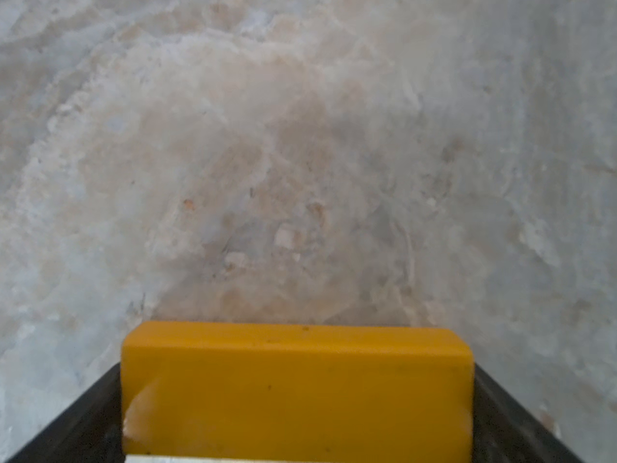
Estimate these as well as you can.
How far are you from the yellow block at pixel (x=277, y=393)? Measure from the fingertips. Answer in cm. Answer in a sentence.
Right now, the yellow block at pixel (x=277, y=393) is 1.7cm from the gripper tips.
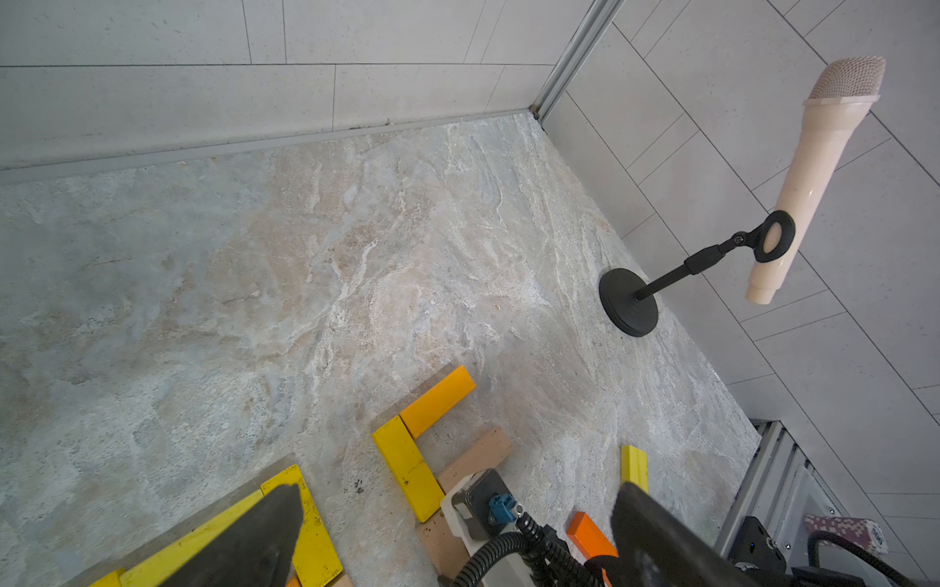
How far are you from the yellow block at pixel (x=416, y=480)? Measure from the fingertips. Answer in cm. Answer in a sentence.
Right now, the yellow block at pixel (x=416, y=480) is 24.2cm from the gripper tips.
